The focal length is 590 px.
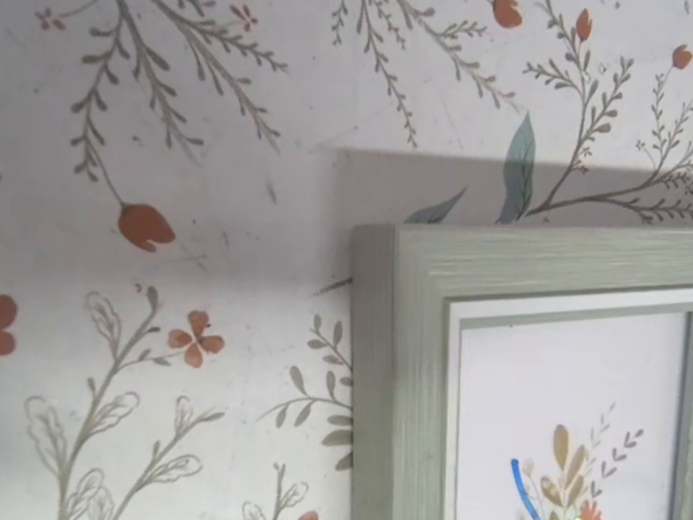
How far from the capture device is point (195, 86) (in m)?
0.127

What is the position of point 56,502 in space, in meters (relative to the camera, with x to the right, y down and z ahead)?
(-0.061, 0.048, 0.117)

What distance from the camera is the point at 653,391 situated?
18.4cm

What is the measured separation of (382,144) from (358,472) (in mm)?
76

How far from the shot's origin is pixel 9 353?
114mm

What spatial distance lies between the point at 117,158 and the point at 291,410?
63 mm

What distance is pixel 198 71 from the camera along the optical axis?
12.7 centimetres

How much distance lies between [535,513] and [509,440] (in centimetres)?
2.5

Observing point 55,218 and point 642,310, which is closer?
point 55,218

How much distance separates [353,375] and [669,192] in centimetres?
11.2

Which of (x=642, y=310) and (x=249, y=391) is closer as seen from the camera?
(x=249, y=391)

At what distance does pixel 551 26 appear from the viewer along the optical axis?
0.163m

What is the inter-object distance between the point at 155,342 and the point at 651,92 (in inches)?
5.93

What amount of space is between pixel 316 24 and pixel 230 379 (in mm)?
75

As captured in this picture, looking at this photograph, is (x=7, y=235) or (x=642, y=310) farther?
(x=642, y=310)

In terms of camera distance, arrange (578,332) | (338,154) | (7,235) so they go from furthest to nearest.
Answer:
(578,332)
(338,154)
(7,235)

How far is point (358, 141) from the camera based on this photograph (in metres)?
0.142

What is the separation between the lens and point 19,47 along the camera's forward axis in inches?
4.50

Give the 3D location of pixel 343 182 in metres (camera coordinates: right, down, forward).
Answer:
(-0.001, -0.016, 0.141)

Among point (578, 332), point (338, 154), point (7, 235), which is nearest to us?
point (7, 235)

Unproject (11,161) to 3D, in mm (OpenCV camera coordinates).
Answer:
(-63, -17, 114)

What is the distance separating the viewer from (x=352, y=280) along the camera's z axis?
145 millimetres

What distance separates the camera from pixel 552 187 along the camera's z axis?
165 mm
